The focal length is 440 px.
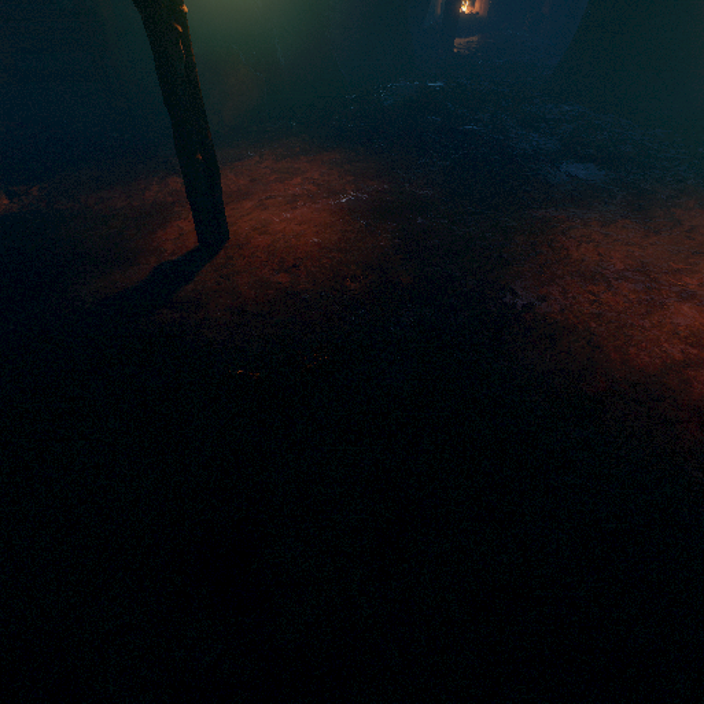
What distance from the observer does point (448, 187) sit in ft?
28.7

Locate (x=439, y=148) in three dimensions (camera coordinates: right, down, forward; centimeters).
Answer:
(191, -446, 1003)

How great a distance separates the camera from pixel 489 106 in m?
12.5

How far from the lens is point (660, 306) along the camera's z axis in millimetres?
6307

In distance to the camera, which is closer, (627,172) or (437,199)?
(437,199)

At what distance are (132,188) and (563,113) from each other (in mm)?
10817

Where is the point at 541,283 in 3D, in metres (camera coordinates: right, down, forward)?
(2.75, -0.99, 6.59)

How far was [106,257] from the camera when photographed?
6855mm

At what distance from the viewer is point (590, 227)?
760 cm

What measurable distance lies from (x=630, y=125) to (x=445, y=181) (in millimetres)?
6270

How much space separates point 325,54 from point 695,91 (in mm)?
9405

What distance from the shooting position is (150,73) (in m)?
10.6

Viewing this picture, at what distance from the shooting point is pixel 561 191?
28.5 feet

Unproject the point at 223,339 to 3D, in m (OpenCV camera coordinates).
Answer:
(-1.63, -0.15, 5.48)

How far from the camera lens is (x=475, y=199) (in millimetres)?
8419

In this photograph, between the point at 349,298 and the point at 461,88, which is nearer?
the point at 349,298

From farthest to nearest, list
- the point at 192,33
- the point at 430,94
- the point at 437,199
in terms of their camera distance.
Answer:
1. the point at 430,94
2. the point at 192,33
3. the point at 437,199

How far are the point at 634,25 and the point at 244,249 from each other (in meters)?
11.4

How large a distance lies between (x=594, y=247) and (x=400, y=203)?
332 centimetres

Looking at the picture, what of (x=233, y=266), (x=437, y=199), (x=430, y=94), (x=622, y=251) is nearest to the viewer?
(x=233, y=266)

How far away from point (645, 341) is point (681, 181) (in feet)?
17.1

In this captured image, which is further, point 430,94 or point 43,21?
point 430,94

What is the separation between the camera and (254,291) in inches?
249
